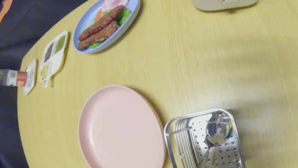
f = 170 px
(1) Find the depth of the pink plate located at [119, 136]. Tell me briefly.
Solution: Roughly 31 cm from the viewpoint.
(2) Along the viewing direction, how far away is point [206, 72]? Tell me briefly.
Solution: Somewhere near 27 cm.
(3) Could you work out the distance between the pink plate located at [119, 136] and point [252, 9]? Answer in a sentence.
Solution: They're about 38 cm apart.
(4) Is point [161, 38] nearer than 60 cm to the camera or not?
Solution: yes
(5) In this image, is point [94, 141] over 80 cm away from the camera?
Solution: no
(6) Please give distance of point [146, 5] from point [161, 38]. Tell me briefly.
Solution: Straight line: 14 cm.
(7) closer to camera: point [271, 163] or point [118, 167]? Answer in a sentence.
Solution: Point [271, 163] is closest.
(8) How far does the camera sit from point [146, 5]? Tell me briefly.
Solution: Maybe 38 cm.
